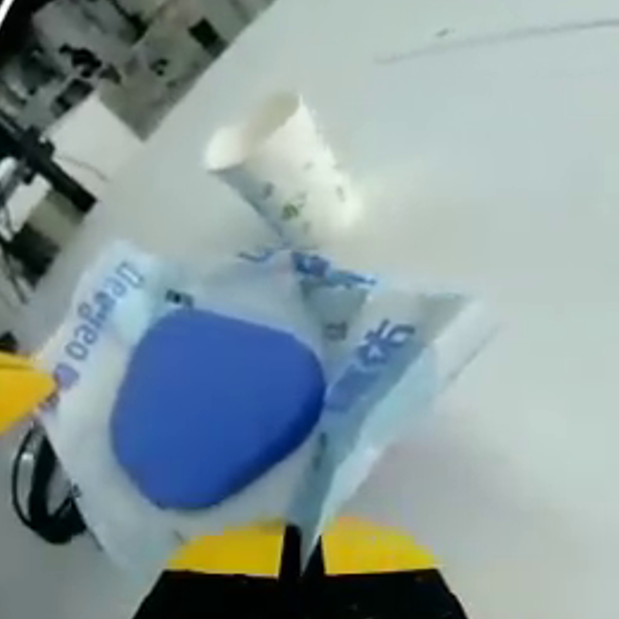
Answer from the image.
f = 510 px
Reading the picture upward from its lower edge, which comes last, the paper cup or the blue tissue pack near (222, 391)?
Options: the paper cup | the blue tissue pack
the paper cup
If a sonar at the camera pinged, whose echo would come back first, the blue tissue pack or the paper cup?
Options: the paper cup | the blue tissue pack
the blue tissue pack
